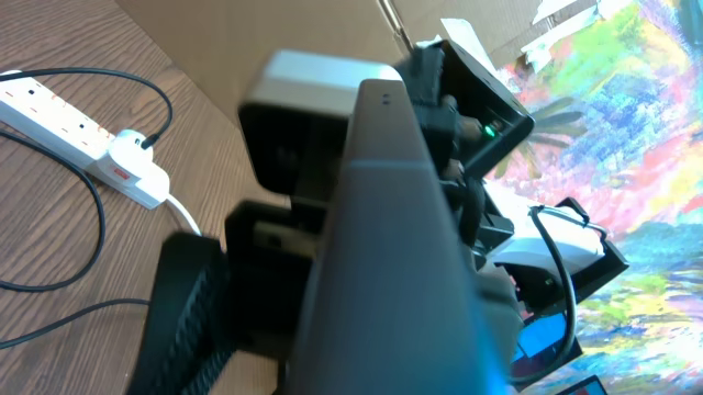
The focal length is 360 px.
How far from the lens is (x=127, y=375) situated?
1.128 ft

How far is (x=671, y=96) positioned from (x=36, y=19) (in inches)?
56.78

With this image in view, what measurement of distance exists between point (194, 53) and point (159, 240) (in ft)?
1.541

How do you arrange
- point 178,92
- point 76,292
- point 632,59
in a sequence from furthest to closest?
point 632,59 → point 178,92 → point 76,292

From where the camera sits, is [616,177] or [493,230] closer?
[493,230]

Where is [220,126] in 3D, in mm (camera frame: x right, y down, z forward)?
(-291, -158, 784)

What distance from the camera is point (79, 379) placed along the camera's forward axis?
0.309 m

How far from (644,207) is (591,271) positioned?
1.254 m

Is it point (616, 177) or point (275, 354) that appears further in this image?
point (616, 177)

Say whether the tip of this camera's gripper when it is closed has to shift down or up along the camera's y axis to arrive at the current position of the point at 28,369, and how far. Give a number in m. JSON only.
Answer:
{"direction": "down", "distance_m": 0.103}

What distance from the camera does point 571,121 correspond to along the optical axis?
3.340 ft

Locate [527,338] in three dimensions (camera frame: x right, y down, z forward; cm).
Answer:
(75.4, 60.4, 152.3)

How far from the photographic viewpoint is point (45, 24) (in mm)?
489

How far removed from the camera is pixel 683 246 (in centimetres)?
151.8

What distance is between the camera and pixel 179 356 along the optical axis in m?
0.105

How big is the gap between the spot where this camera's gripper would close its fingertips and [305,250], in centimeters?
5.7

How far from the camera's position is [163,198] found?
18.98 inches

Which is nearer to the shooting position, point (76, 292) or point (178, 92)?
point (76, 292)

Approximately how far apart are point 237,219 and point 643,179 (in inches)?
59.19

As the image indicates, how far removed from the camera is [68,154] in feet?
1.320

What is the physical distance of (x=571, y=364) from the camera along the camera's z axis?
7.138 feet

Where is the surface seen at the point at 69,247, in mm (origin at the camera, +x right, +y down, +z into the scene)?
(-288, 50, 359)

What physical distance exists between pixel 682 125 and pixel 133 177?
1451 mm

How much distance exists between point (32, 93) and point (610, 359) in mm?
2899

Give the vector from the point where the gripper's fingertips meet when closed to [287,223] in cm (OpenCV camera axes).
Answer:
(-2.6, -2.3, 5.3)

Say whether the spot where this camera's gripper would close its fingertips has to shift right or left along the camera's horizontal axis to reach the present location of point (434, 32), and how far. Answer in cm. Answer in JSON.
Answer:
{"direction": "right", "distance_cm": 18.5}

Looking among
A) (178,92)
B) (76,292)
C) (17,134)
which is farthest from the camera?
(178,92)
